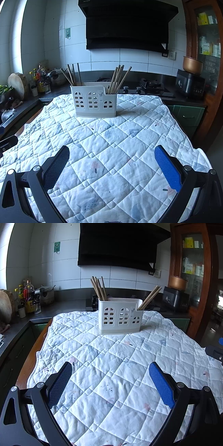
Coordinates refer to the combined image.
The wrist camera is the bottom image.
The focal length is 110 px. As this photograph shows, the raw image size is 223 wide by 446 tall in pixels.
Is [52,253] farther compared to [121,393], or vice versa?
[52,253]

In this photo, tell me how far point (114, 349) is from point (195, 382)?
30.2 centimetres

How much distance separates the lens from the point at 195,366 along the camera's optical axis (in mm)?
286

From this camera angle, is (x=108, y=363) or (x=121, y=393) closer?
(x=121, y=393)

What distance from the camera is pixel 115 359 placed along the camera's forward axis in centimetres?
32.1

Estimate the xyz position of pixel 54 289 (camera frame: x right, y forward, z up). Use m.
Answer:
(-0.635, 0.985, 0.499)

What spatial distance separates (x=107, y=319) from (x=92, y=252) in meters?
0.863

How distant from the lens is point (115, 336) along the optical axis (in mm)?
433

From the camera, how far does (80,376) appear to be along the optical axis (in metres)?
0.257

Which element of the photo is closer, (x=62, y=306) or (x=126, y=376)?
(x=126, y=376)

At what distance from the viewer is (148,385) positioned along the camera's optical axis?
0.240m

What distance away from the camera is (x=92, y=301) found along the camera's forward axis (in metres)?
0.858

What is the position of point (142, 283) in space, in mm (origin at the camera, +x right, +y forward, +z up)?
(394, 1173, 633)

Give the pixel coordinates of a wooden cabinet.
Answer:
(193, 274)

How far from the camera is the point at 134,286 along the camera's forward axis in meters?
1.177

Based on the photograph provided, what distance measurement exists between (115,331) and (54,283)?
3.229 ft

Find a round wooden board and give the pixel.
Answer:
[3,305]

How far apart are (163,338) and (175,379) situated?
0.236m

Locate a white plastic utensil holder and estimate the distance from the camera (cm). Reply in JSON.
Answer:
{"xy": [120, 315], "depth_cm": 41.2}

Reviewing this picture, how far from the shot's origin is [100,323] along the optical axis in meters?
0.420

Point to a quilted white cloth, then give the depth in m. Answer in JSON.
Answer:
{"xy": [109, 369], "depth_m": 0.288}
